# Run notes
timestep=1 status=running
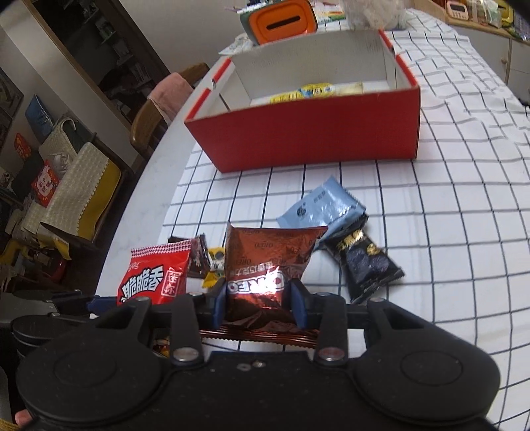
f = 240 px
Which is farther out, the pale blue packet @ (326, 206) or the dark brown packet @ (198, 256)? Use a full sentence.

Between the pale blue packet @ (326, 206) and the dark brown packet @ (198, 256), the greater distance from the camera belongs to the pale blue packet.

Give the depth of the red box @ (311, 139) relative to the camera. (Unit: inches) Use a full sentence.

Relative to the camera, the red box @ (311, 139) sits at a depth of 10.6 inches.

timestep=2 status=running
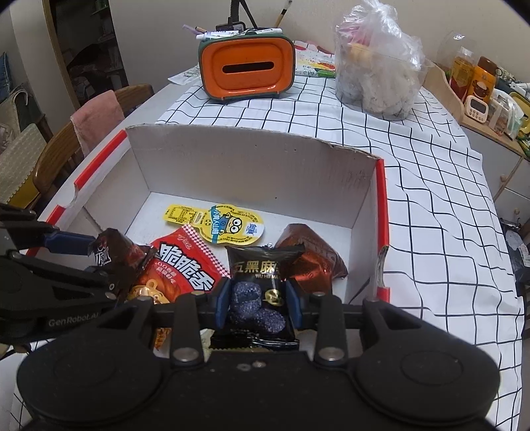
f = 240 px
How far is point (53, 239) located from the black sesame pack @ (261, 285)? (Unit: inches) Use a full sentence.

In the real scene, point (53, 239) and the black sesame pack @ (261, 285) are separated by 6.2 inches, point to point.

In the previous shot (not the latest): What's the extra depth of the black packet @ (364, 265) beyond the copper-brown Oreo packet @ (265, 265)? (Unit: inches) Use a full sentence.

The depth of the black packet @ (364, 265) minus the depth of the copper-brown Oreo packet @ (265, 265) comes out to 2.6 inches.

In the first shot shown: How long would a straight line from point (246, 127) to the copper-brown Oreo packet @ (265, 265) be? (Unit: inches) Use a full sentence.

In the real scene, point (246, 127) and the copper-brown Oreo packet @ (265, 265) are separated by 7.6 inches, point to point.

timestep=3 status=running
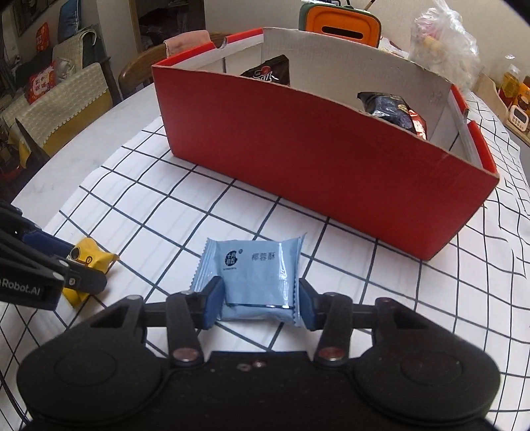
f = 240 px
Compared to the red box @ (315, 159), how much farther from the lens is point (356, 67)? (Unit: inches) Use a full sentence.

Along the optical axis, point (356, 67) is offset behind the red box @ (315, 159) by 3.8 inches.

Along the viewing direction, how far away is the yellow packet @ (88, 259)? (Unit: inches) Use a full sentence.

The estimated depth of the yellow packet @ (88, 259) from the camera is 6.0 inches.

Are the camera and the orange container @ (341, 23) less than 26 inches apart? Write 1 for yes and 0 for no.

1

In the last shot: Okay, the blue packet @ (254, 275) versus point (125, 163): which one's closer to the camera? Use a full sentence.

The blue packet @ (254, 275) and point (125, 163) differ in depth, and the closer of them is the blue packet @ (254, 275).

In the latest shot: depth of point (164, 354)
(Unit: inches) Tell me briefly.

The photo places point (164, 354) at a depth of 5.5 inches.

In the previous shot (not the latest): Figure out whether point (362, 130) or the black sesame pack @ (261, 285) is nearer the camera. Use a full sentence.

Looking at the black sesame pack @ (261, 285) and point (362, 130), what sits nearer the lens is the black sesame pack @ (261, 285).

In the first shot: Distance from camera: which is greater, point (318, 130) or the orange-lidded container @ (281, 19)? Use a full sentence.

Between point (318, 130) and the orange-lidded container @ (281, 19), the greater distance from the camera belongs to the orange-lidded container @ (281, 19).

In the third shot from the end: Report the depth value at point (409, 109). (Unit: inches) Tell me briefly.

Point (409, 109) lies at roughly 7.6 inches from the camera.

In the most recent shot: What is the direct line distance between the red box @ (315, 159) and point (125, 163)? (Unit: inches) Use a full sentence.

Taking depth into account, the red box @ (315, 159) and point (125, 163) are 8.4 inches apart.

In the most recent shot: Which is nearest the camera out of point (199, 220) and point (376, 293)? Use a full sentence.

Of point (376, 293) and point (199, 220), the one nearer the lens is point (376, 293).

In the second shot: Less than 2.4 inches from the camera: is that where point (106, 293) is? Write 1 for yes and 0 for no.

0

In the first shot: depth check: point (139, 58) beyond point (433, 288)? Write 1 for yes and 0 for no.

1

